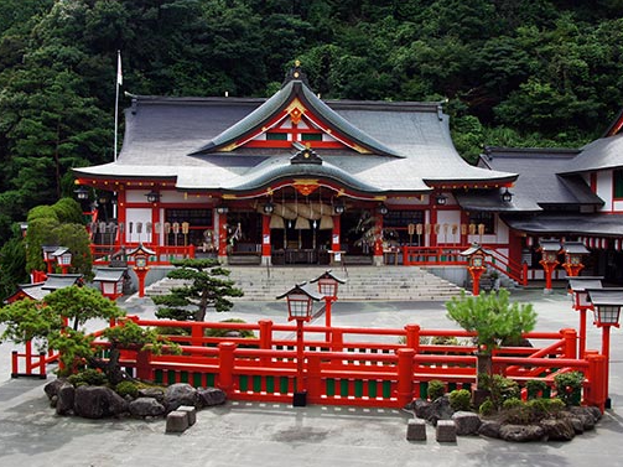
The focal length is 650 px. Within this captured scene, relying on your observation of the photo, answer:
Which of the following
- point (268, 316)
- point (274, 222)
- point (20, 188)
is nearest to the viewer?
point (268, 316)

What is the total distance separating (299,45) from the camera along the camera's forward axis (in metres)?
53.7

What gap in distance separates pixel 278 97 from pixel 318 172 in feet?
21.0

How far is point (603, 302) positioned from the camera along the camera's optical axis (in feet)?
34.9

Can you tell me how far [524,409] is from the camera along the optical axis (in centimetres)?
981

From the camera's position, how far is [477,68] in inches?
1847

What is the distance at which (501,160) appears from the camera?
3100 cm

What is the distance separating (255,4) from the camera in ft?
184

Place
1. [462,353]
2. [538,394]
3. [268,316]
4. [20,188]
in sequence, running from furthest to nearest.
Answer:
[20,188]
[268,316]
[462,353]
[538,394]

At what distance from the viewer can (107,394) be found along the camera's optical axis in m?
10.3

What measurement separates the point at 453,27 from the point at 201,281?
137 feet

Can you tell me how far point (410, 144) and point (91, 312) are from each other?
75.5ft

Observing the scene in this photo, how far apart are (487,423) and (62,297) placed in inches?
278

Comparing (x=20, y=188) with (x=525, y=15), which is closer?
(x=20, y=188)

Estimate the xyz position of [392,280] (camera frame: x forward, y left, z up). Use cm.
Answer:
(2362, -294, -172)

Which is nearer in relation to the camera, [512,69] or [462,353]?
[462,353]

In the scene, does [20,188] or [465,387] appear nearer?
[465,387]

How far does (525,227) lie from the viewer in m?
26.7

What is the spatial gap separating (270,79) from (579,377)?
152 ft

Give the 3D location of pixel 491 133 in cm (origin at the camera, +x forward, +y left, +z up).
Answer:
(4207, -1165, 651)

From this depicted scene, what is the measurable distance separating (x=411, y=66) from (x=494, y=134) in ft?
30.4

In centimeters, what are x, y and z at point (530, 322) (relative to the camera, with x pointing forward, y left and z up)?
(1001, -338, -138)

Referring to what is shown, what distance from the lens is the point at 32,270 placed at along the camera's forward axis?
2274cm
